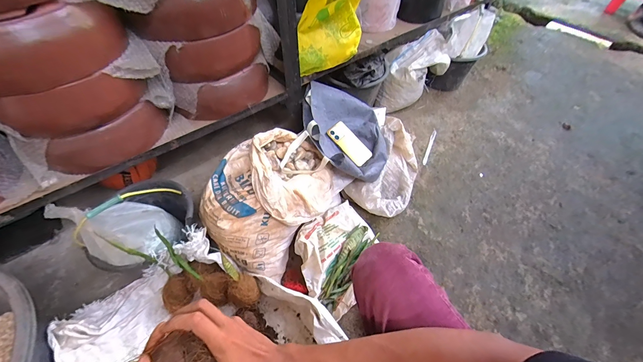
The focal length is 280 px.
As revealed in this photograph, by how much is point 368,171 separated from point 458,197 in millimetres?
381

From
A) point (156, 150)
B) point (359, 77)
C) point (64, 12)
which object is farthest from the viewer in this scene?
point (359, 77)

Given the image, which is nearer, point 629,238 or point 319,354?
point 319,354

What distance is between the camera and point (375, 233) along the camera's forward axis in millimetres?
960

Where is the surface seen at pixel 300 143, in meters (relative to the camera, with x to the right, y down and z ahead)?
(-0.066, -0.119, 0.912)

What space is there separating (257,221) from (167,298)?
316 mm

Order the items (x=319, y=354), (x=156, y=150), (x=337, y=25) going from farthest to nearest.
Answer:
(x=337, y=25) → (x=156, y=150) → (x=319, y=354)

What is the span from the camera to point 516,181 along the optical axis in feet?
3.447

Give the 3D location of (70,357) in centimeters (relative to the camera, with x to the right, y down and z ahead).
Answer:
(-57.2, 40.2, 64.5)

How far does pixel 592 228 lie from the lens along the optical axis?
0.903 metres

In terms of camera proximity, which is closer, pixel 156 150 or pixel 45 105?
pixel 45 105

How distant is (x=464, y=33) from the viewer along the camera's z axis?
1.175m

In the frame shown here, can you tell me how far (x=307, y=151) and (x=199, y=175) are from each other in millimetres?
462

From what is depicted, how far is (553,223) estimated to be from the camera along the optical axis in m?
0.930

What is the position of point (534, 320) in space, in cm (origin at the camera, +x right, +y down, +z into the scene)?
(58.3, 38.2, 77.5)

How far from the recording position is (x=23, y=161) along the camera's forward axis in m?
0.689

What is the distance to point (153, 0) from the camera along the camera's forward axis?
1.957 ft

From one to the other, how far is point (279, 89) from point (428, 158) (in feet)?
2.124

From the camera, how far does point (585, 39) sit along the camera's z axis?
1333 millimetres

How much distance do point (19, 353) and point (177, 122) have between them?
23.76 inches

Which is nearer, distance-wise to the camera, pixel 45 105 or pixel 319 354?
pixel 319 354

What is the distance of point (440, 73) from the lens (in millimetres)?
1239

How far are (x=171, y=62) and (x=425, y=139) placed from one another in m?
0.961
